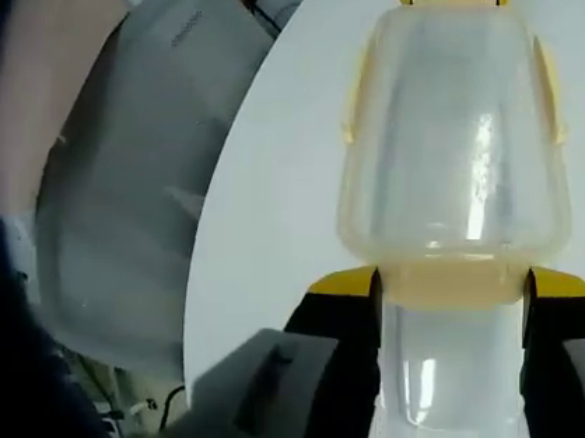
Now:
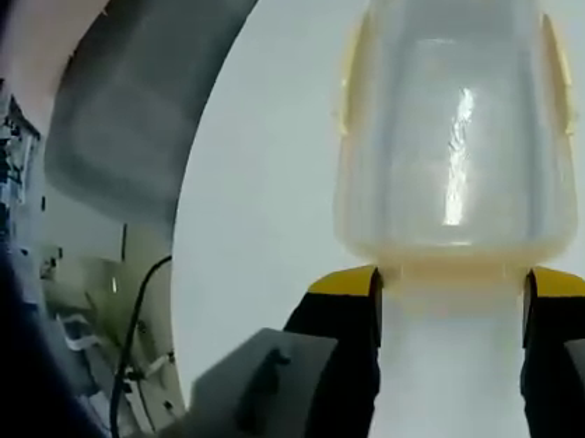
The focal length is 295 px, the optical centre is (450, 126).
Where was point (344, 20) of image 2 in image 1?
[331, 197]
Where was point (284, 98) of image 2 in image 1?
[279, 287]
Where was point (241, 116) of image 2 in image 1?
[234, 293]
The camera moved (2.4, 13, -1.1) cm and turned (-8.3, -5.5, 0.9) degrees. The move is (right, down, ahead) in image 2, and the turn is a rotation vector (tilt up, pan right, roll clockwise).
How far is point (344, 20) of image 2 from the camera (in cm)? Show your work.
In image 1: (331, 197)
Lens distortion: too large to triangulate
Estimated depth ≈ 25.8 cm
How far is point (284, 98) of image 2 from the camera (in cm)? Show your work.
In image 1: (279, 287)
Lens distortion: too large to triangulate
Estimated depth ≈ 22.6 cm
